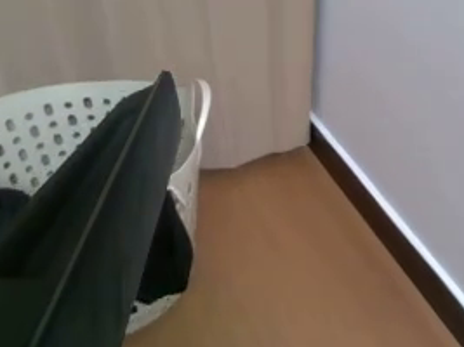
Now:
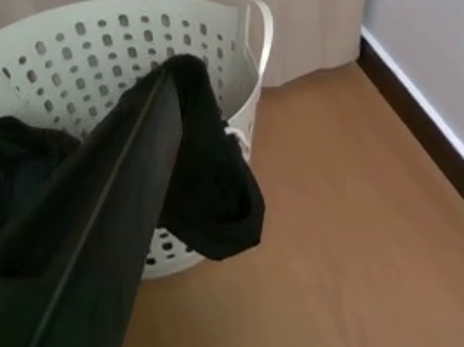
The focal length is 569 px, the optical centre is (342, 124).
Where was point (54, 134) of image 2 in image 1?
[11, 192]
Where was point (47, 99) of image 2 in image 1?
[13, 173]
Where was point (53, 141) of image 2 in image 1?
[8, 198]
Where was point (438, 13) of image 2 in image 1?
[371, 96]
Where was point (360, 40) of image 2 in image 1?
[310, 126]
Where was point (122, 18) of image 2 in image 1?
[86, 100]
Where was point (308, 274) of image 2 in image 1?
[249, 342]
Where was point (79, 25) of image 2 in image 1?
[47, 106]
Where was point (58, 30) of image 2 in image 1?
[27, 110]
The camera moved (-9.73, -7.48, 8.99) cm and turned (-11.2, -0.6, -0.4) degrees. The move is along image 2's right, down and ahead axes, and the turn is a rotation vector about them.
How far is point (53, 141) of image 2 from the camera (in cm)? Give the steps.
Match in image 1: (8, 198)
Lens distortion: small
With the camera's turn undone = (8, 198) rotated by (11.2, 0.6, 0.4) degrees = (18, 84)
Disparity in y = 84 - 141 = -57 px
Pixels from centre = 84 - 124 = -40 px
Depth = (focal length * move down - pixels from centre * move ahead) / disparity = (569 * (-7.48) - (-40) * 8.99) / (-57) = (-4256.12 - (-359.6)) / (-57) = -3896.52 / (-57) = 68.4 cm
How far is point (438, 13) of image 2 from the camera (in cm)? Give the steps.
Match in image 1: (371, 96)
Lens distortion: small
With the camera's turn undone = (371, 96) rotated by (11.2, 0.6, 0.4) degrees = (379, -18)
Disparity in x = 379 - 438 = -59 px
Pixels from centre = 379 - 342 = 37 px
Depth = (focal length * move right - pixels from centre * move ahead) / disparity = (569 * (-9.73) - 37 * 8.99) / (-59) = (-5536.37 - 332.63) / (-59) = -5869 / (-59) = 99.5 cm
